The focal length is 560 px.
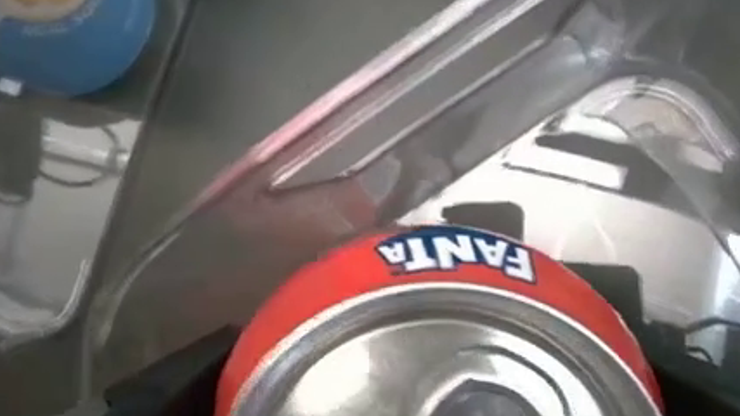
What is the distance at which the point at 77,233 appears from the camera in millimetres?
216

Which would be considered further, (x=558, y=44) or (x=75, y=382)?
(x=75, y=382)

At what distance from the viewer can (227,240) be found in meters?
0.20

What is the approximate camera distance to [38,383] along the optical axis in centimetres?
21.8

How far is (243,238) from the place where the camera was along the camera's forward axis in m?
0.20

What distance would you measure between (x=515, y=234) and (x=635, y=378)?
0.389 ft

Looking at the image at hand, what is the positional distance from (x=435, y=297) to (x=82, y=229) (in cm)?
18.7

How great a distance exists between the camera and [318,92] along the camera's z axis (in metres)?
0.20

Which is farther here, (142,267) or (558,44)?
(142,267)

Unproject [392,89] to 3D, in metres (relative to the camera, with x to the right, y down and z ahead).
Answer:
(0.008, -0.040, 0.195)

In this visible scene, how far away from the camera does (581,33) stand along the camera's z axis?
18.7cm

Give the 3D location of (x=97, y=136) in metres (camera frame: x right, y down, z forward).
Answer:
(-0.104, -0.027, 0.216)

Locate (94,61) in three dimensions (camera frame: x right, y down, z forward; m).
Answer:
(-0.092, -0.049, 0.191)

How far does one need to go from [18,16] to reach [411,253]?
0.14 m

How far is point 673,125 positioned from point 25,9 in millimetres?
193

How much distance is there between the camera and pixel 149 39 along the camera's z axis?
0.21 metres

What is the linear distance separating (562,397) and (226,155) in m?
0.16

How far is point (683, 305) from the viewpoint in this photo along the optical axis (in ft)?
0.58

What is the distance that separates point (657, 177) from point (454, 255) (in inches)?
5.22

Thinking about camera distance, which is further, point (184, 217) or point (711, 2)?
point (184, 217)

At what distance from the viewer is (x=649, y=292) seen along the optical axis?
180 mm
